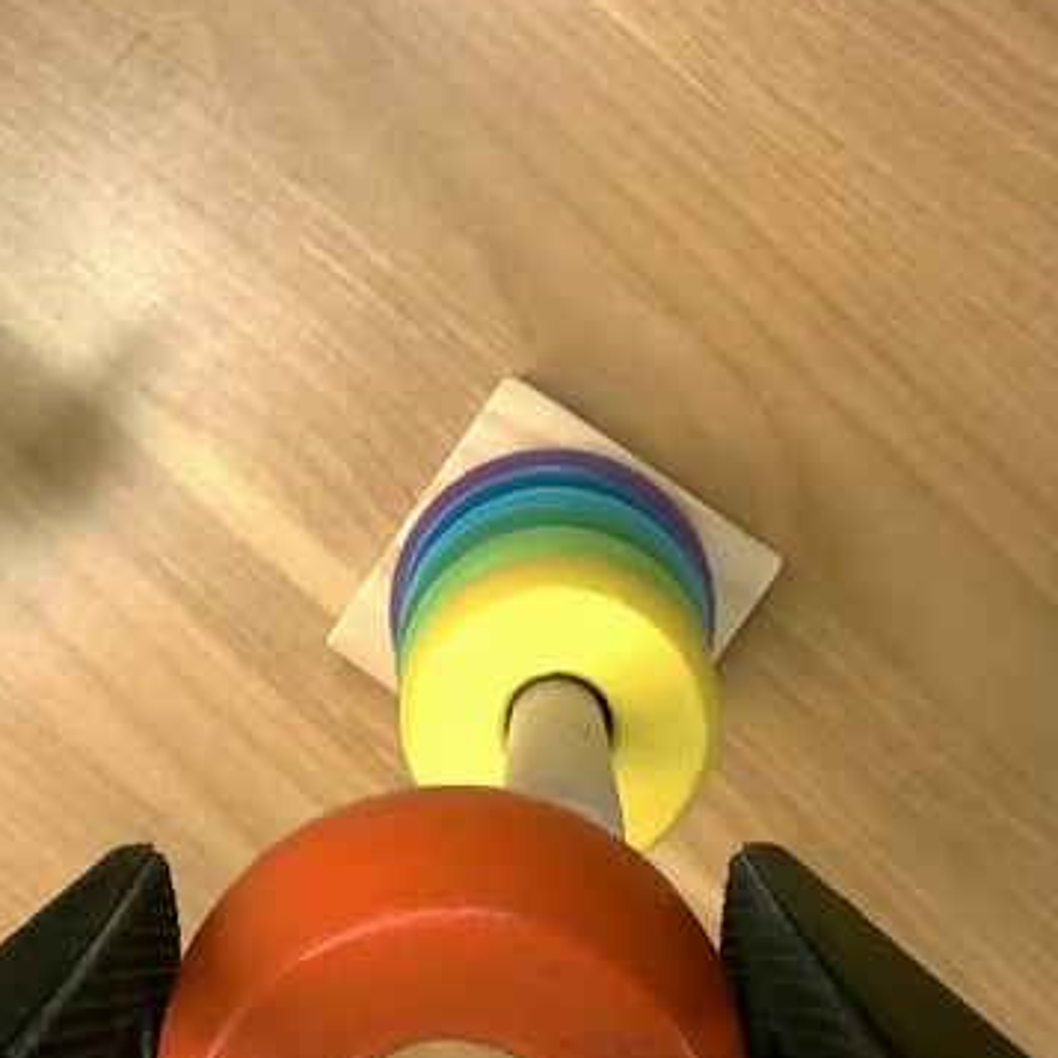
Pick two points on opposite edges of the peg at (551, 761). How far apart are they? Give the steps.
True size ≈ 1.5 cm
Opposite edges: (505, 769), (611, 753)
Apparent size = √((611 - 505)² + (769 - 753)²) = 107 px
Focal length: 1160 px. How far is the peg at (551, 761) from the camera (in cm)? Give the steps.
Depth = focal length · true size / apparent size = 1160 · 1.5 / 107 = 16.3 cm
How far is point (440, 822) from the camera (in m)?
0.09
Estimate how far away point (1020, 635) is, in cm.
30.2
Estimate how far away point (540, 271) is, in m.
0.30
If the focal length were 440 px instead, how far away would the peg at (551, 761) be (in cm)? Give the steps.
Depth = focal length · true size / apparent size = 440 · 1.5 / 107 = 6.2 cm
